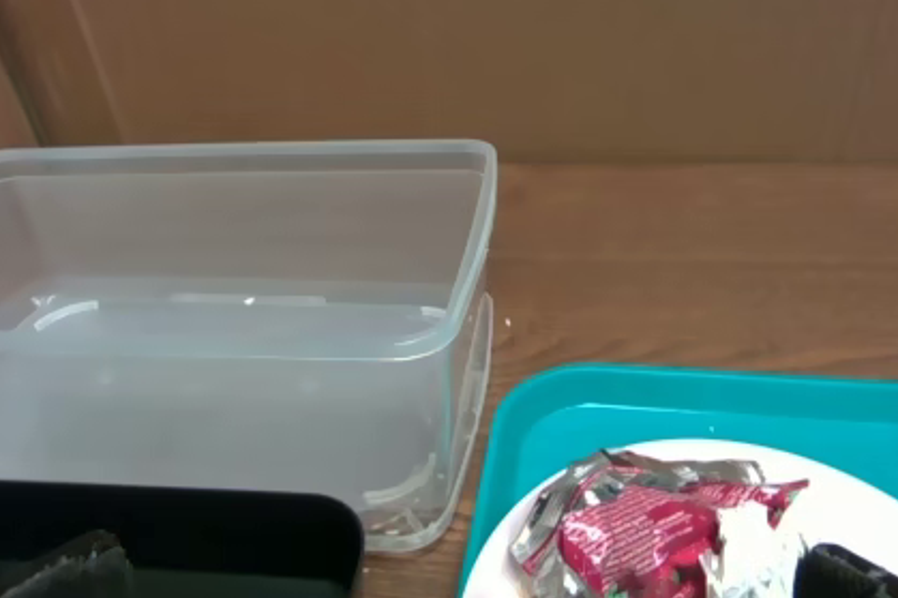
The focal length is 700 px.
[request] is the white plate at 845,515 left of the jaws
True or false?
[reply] false
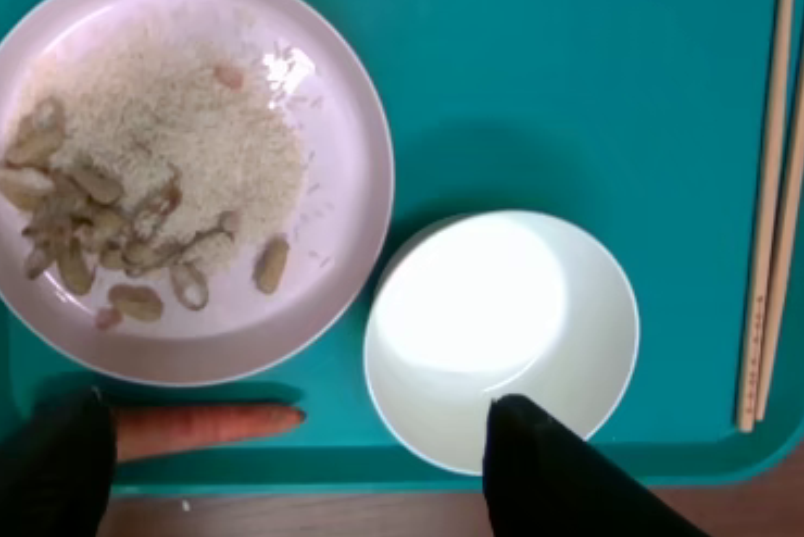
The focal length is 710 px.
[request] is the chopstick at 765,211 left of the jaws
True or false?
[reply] false
